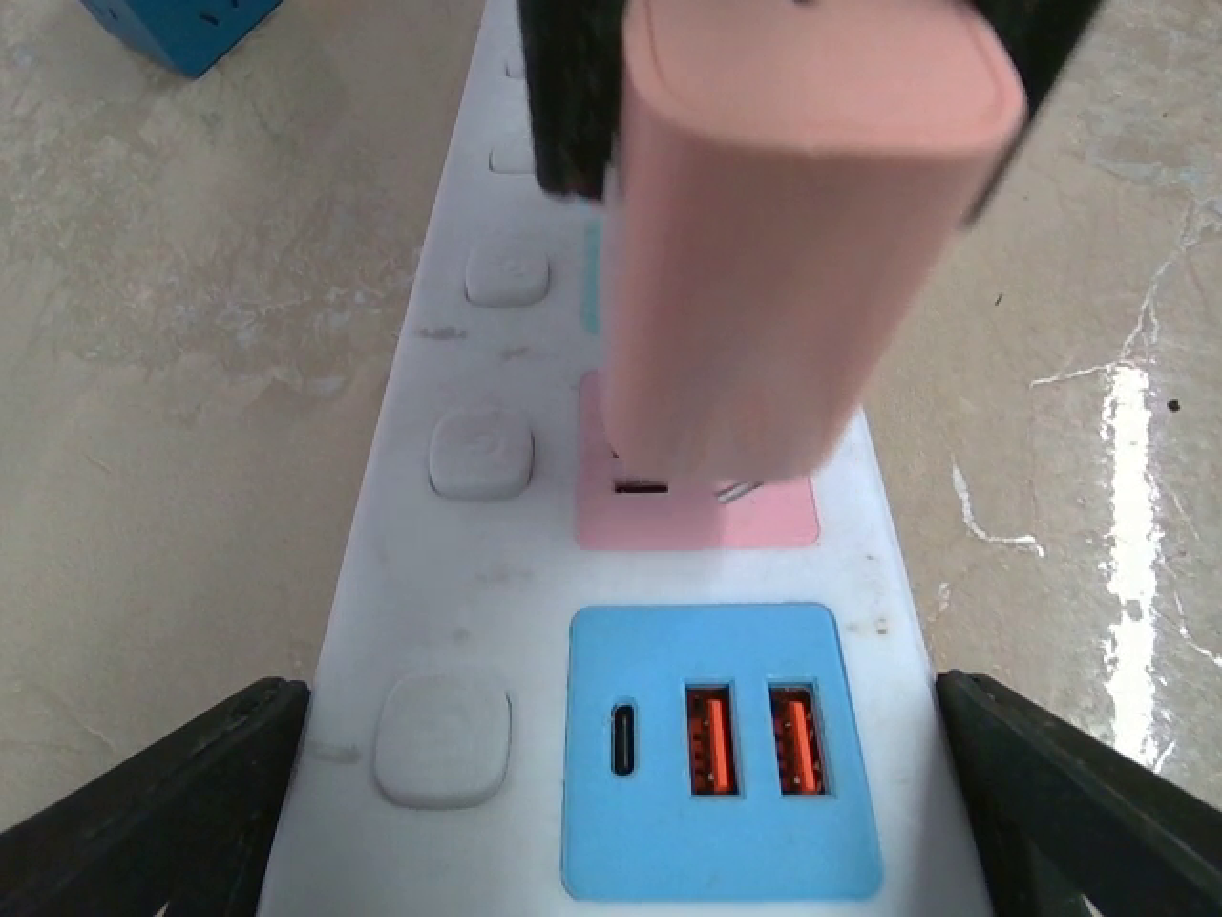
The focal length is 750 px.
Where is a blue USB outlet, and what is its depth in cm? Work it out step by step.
Location: (707, 793)
Edges: (566, 752), (860, 752)
Size in pixels = 860 - 566 = 294 px
Physical size ≈ 3.3 cm
Distance = focal length * physical size / size in pixels = 750 * 3.3 / 294 = 8.4 cm
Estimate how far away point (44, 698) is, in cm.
21.0
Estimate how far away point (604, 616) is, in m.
0.095
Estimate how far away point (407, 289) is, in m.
0.245
